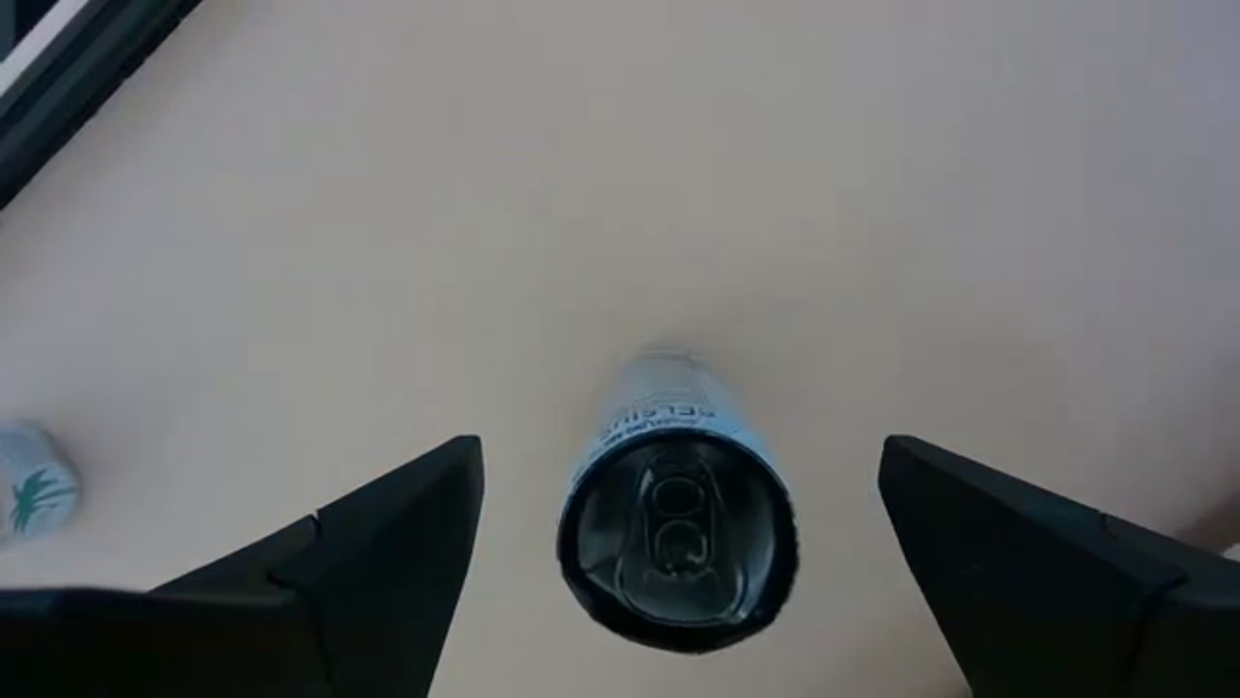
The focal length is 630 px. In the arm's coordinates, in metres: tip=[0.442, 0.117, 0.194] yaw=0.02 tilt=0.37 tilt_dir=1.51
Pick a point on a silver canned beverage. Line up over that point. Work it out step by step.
Silver canned beverage: at (35, 474)
Where the gripper would land: (668, 446)
Gap right in the picture ~ -0.278 m
Gap up in the picture ~ -0.030 m
Picture right, in the arm's axes = (cos(yaw), sin(yaw)) = (cos(0.02), sin(0.02)) = (1.000, 0.020)
Picture up, in the arm's axes = (-sin(yaw), cos(yaw)) = (-0.020, 1.000)
Move = gap right * picture right + gap up * picture up = -0.278 * (1.000, 0.020) + (-0.030) * (-0.020, 1.000) = (-0.277, -0.036) m
Goal = tip + move = (0.442, 0.117) + (-0.277, -0.036) = (0.165, 0.081) m
Distance to move = sqrt((-0.277)**2 + (-0.036)**2) = 0.279 m
Lined up before the move (within 0.02 m)? 0.279 >= 0.02, so no
